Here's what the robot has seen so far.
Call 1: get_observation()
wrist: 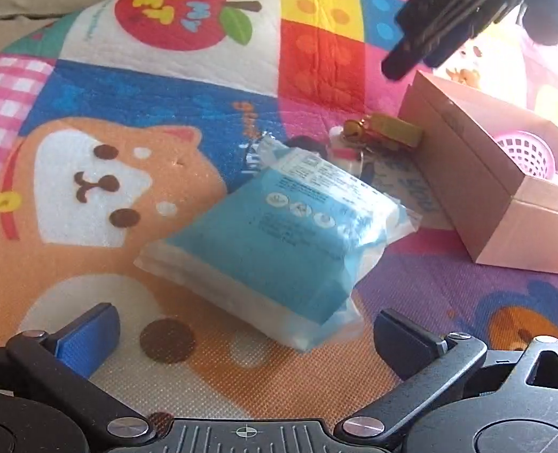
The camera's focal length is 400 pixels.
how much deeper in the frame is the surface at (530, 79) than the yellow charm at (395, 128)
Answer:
18.9 centimetres
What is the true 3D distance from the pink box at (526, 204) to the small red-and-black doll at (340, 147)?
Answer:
16.2 centimetres
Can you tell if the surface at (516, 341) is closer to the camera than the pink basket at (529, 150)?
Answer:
yes
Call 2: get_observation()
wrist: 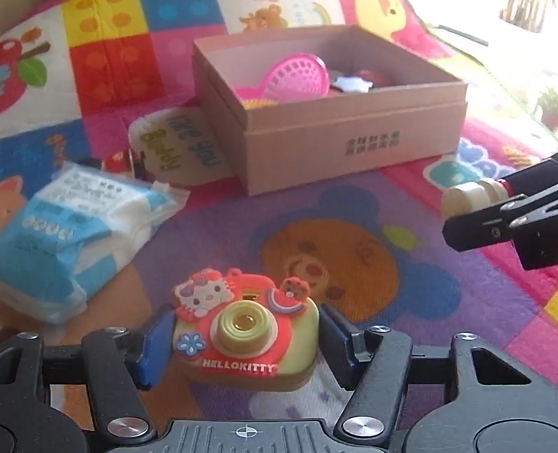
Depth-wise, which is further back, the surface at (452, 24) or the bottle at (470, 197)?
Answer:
the surface at (452, 24)
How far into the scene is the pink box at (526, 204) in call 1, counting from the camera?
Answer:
20.9 centimetres
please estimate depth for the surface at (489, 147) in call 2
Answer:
34.8 centimetres
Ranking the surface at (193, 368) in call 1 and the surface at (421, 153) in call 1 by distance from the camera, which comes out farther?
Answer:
the surface at (421, 153) in call 1
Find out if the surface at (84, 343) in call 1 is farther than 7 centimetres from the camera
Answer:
yes
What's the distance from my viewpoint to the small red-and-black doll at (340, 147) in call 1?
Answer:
32.6 centimetres
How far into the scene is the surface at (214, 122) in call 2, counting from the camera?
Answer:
34.9 centimetres
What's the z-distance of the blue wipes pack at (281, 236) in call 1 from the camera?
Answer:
15.2 centimetres
